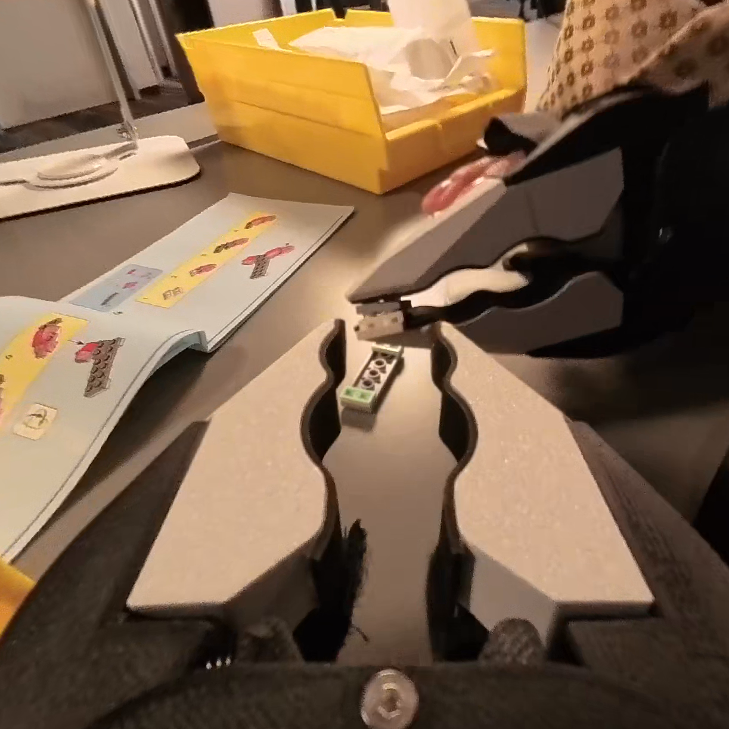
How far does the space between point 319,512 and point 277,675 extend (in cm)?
2.6

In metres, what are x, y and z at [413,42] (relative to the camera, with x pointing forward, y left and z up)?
(0.456, -0.048, 0.302)

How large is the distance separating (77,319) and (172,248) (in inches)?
5.00

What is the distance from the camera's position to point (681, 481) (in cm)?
18.9

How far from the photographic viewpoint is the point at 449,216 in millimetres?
160

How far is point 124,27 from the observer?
370.9 cm

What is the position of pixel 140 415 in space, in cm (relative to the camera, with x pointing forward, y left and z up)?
(24.6, 11.0, -2.6)

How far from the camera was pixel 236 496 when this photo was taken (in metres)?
0.08

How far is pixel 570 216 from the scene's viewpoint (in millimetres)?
160

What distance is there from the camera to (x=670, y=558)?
0.07 metres

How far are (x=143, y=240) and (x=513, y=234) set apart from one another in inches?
12.93

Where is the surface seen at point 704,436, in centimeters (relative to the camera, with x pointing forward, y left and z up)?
(20.5, -15.3, -3.2)

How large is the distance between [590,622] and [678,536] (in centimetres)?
2.2

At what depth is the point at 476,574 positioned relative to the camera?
0.225 feet

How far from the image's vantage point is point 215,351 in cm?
28.1

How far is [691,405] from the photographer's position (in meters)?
0.22
